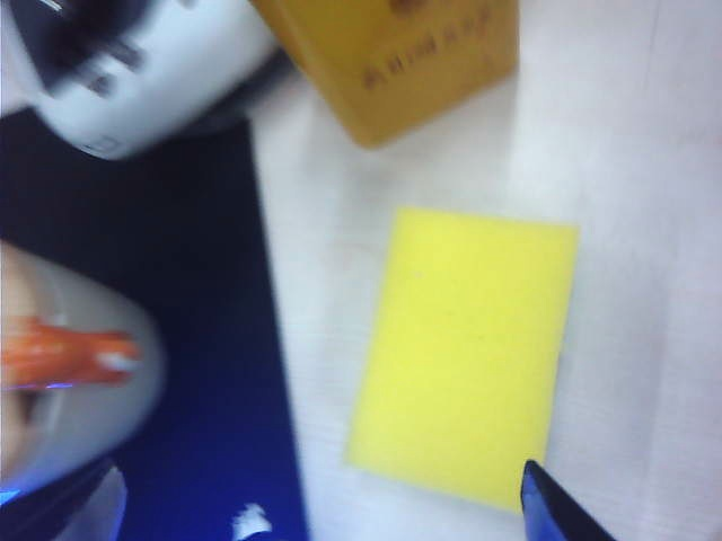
What is the remaining forward travel for the fingers to reach the sponge at (455,406)? It's 6.5 cm.
Tell me which way, left or right, the TCP should go for the sponge at (455,406). I'm going with right.
